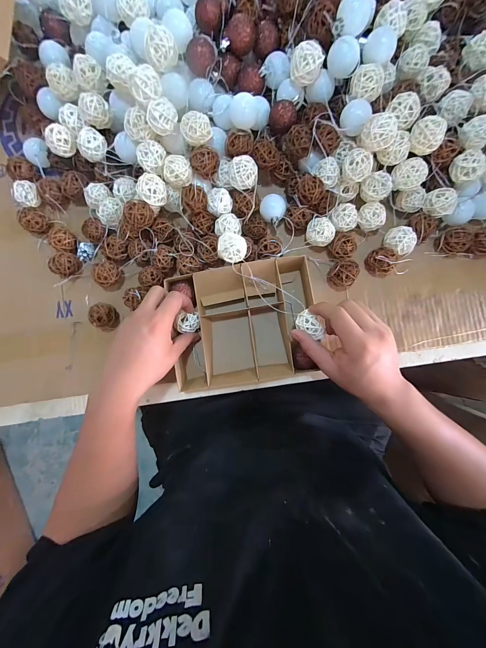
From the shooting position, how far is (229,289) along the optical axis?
396 millimetres

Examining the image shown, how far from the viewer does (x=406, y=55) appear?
0.357 m

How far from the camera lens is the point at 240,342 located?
419 mm

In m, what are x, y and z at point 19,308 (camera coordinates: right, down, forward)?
(-0.401, -0.028, 0.476)

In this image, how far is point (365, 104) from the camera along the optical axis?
0.339 metres

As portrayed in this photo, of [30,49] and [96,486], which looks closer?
[96,486]

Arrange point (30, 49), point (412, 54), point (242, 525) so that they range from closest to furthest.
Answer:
point (242, 525), point (412, 54), point (30, 49)

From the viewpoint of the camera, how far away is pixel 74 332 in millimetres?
421

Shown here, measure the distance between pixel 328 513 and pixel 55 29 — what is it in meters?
0.734

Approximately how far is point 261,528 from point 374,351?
21.4 cm

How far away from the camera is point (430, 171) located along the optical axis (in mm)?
357

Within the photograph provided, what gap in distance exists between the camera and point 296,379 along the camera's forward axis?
0.409 m

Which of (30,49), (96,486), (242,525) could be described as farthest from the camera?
(30,49)

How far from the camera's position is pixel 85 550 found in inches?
11.77

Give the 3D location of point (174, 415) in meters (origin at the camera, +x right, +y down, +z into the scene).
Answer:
(-0.131, 0.175, 0.506)

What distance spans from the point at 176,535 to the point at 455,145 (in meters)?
0.574

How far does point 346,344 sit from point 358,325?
0.023 m

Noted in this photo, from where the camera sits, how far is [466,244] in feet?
1.239

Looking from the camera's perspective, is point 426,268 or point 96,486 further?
point 426,268

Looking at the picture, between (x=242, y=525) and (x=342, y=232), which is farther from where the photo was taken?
(x=342, y=232)

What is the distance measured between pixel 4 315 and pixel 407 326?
67.1 cm

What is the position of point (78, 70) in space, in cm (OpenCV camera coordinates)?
(-21.9, -33.7, 35.3)

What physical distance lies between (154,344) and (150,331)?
0.053 feet
